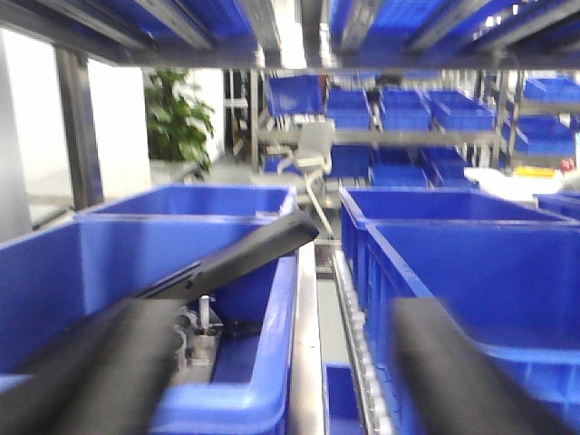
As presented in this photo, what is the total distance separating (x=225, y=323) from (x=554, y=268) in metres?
0.517

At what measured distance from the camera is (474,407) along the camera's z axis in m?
0.080

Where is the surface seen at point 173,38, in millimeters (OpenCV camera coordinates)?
(-218, -323, 911)

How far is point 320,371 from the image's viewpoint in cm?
48.4

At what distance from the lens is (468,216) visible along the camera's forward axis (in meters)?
0.960

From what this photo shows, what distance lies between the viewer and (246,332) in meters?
0.656

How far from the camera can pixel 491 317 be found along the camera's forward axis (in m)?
0.757

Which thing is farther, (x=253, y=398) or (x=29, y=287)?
(x=29, y=287)

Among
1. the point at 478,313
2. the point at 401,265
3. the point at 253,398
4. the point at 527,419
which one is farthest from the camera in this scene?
the point at 478,313

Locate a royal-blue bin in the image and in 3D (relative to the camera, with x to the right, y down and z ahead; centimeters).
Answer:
[54, 282], at (-31.5, 11.9, 62.6)

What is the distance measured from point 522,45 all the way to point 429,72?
0.612ft

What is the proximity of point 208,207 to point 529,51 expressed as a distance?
2.525 ft

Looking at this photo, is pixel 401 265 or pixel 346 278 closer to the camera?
pixel 401 265

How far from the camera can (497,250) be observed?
28.40 inches

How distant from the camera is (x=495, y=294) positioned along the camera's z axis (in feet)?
2.435

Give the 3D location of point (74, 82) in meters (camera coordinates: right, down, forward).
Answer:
(-0.402, -0.223, 0.875)

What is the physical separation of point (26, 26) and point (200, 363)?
551 millimetres

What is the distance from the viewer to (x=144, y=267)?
69.8 centimetres
